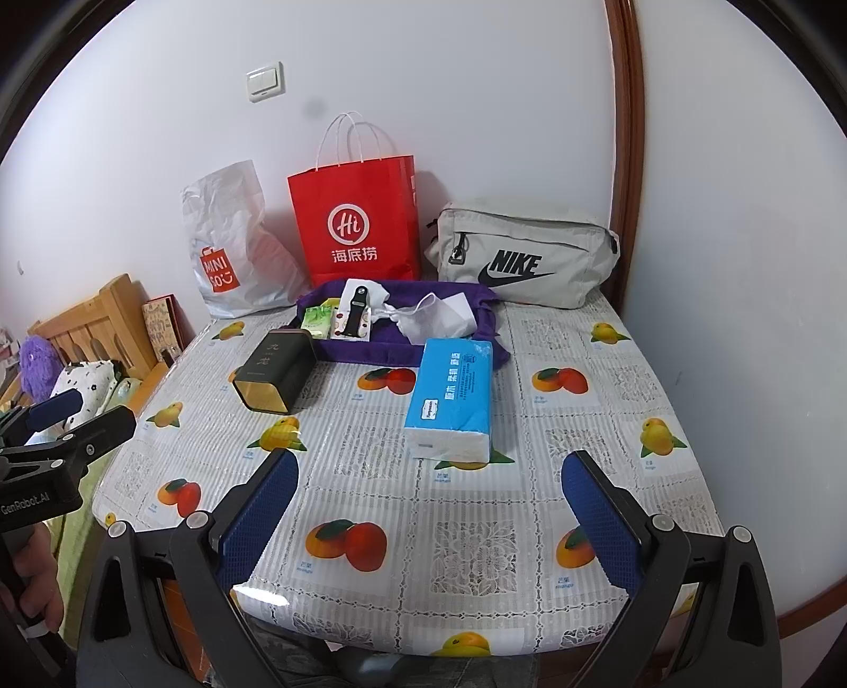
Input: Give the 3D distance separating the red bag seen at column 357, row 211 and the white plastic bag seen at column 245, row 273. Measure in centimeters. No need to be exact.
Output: Straight line: 25 centimeters.
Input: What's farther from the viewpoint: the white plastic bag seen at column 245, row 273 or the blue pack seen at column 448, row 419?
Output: The farther one is the white plastic bag.
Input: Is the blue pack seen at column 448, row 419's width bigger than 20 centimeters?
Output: Nope
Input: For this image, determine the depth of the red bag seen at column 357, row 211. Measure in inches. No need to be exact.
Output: Around 22 inches.
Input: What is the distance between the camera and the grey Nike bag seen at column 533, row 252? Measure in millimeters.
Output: Depth: 553 millimeters.
